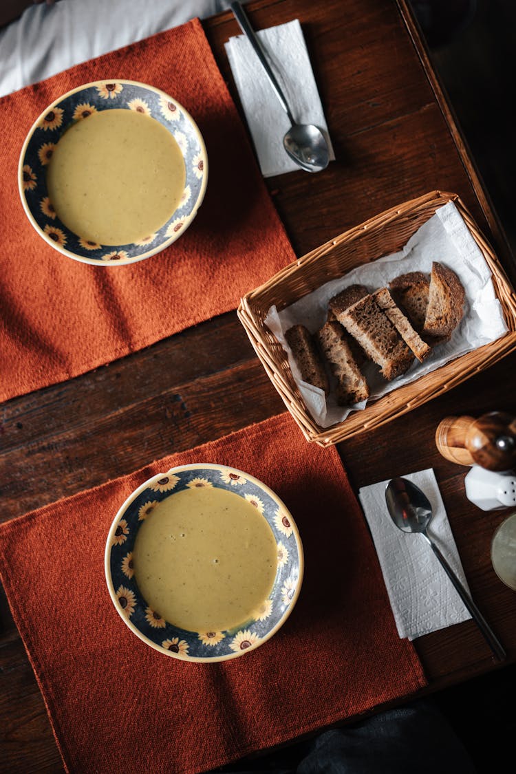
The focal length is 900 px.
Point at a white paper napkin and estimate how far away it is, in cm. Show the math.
Pixel: (416, 563)
Edges: (387, 481), (435, 631)
Size in pixels = √((435 − 387)² + (631 − 481)²) = 157 px
Physical size ≈ 16.3 cm
Depth = focal length × physical size / size in pixels = 900 × 16.3 / 157 = 93.4 cm
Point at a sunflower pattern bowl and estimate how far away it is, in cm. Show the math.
Pixel: (154, 618)
Edges: (109, 532), (294, 601)
Size in pixels = √((294 − 109)² + (601 − 532)²) = 197 px
Physical size ≈ 19.8 cm
Depth = focal length × physical size / size in pixels = 900 × 19.8 / 197 = 90.5 cm
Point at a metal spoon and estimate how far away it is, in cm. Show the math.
Pixel: (417, 521)
Edges: (391, 480), (503, 660)
Size in pixels = √((503 − 391)² + (660 − 480)²) = 212 px
Physical size ≈ 21.7 cm
Depth = focal length × physical size / size in pixels = 900 × 21.7 / 212 = 92.1 cm
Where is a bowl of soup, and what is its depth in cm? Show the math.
Pixel: (203, 563)
Edges: (120, 508), (287, 615)
Size in pixels = √((287 − 120)² + (615 − 508)²) = 198 px
Physical size ≈ 20.0 cm
Depth = focal length × physical size / size in pixels = 900 × 20.0 / 198 = 90.9 cm
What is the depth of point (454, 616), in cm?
92.8
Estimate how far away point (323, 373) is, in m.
0.931
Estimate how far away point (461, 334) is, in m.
0.937
